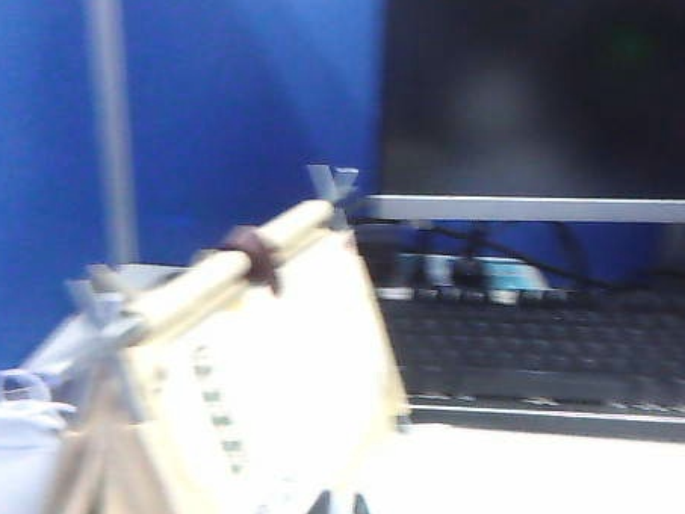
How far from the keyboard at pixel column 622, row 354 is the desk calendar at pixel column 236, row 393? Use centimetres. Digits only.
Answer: 29.1
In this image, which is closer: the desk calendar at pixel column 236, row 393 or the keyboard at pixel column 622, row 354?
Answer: desk calendar
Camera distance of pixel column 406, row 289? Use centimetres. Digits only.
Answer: 56.8
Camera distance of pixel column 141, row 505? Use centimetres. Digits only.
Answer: 27.6
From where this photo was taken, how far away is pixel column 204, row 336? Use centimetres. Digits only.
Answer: 29.7
